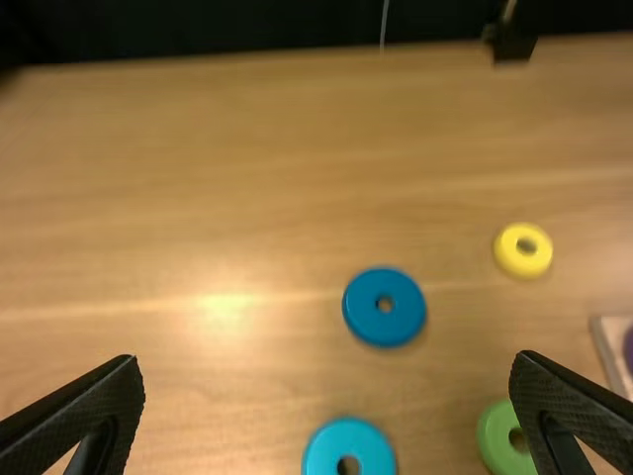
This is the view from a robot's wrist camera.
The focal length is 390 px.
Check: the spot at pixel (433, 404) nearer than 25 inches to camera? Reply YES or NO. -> YES.
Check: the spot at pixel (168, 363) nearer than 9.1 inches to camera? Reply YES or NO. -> NO.
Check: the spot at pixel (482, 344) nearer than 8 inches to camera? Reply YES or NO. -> NO.
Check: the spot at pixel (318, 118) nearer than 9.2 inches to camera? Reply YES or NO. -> NO.
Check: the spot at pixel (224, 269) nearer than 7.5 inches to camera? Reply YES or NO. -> NO.
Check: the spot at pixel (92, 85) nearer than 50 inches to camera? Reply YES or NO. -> YES.
